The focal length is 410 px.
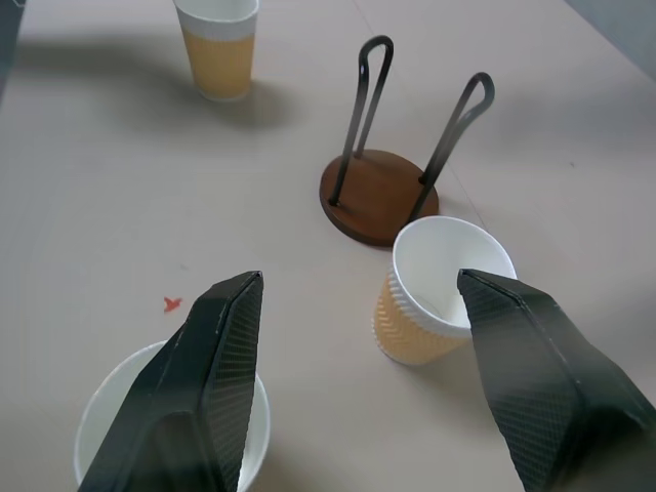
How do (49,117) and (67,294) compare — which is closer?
(67,294)

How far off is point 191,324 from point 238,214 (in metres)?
0.260

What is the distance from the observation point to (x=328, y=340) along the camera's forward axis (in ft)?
0.919

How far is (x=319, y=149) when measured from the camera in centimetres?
38.2

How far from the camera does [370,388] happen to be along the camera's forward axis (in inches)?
10.50

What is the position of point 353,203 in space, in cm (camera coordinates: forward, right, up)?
(34.0, 2.6, 3.5)

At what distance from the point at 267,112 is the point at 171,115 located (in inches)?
3.54

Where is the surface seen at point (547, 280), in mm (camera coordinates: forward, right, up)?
(336, 189, -29)

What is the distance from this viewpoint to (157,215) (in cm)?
31.3

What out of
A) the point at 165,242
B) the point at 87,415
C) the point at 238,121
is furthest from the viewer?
the point at 238,121

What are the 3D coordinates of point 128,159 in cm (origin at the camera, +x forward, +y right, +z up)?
(34.0, -16.4, 7.3)

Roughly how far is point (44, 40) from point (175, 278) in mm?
321

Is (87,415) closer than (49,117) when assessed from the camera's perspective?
Yes

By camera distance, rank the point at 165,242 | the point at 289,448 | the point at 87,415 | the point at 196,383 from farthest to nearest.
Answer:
the point at 165,242
the point at 289,448
the point at 87,415
the point at 196,383

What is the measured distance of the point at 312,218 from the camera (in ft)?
1.103

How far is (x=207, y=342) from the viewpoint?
0.224 ft

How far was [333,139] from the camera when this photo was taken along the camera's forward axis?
1.285 ft

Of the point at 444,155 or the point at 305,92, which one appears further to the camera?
the point at 305,92

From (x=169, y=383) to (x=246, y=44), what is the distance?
14.10 inches

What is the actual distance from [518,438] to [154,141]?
0.359m

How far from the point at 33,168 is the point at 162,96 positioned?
131 millimetres

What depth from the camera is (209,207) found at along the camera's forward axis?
1.066 ft

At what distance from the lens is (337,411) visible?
255 millimetres
